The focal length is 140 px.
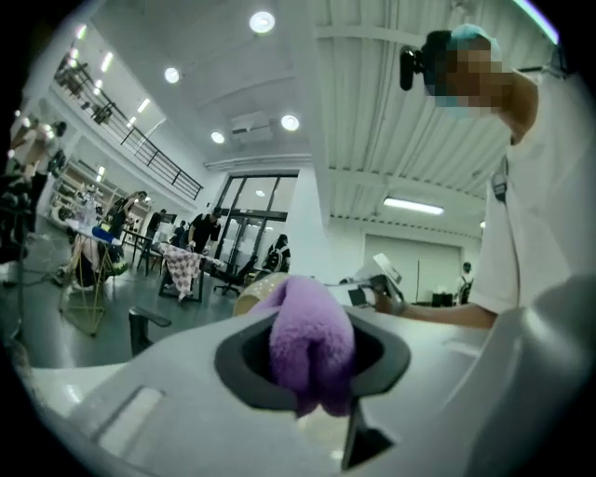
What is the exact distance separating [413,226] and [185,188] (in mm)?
8750

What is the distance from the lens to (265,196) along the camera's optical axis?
5307 mm

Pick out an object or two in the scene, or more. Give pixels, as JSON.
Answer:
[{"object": "cloth", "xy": [312, 345]}, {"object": "bowl", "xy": [253, 291]}]

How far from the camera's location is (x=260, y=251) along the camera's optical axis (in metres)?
4.626

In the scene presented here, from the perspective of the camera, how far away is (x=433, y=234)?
140.61 inches

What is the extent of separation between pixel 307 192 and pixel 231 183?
379.5 cm

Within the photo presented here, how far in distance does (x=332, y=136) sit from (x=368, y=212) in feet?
7.930

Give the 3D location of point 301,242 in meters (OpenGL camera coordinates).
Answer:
(-0.135, -0.178, -4.250)

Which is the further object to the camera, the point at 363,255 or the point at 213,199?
the point at 213,199

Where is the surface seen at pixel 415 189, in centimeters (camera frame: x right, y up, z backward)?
(202.1, 87.0, -213.3)

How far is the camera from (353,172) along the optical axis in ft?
7.483

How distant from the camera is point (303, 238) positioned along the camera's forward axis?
4.275m

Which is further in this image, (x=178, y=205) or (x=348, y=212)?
(x=178, y=205)

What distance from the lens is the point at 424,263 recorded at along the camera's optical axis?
3.565 m

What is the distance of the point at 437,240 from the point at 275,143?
676.4 cm

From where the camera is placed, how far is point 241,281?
3.232 meters

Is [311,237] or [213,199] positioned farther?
[213,199]

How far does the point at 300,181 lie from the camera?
4902 mm
